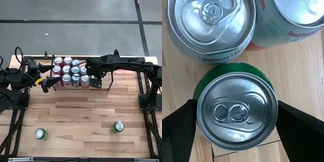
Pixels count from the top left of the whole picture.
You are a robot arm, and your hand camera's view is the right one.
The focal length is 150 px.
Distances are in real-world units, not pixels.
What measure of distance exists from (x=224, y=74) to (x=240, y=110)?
2.5 cm

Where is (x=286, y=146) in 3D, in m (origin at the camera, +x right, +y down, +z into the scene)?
(0.026, 0.039, 0.090)

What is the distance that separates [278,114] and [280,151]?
0.25 meters

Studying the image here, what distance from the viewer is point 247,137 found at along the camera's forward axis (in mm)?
100

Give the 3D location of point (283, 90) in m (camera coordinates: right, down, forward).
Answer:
(0.067, 0.016, 0.257)

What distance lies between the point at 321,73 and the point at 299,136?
0.876 ft

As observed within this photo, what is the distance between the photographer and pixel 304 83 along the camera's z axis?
27.1cm

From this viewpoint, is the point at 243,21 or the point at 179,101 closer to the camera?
the point at 243,21

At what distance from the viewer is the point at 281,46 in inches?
9.97

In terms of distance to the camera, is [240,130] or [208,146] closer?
[240,130]

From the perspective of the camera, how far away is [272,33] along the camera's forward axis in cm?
11.7

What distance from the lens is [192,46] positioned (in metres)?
0.09

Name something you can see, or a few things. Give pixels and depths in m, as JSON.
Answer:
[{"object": "raspberry-lime cans", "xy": [209, 27], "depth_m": 0.089}]

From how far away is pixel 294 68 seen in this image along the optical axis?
25.6 cm

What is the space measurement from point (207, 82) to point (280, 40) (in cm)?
7.1

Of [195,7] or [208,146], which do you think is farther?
[208,146]

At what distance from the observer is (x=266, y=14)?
10.6 centimetres

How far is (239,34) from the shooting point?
9.6 centimetres
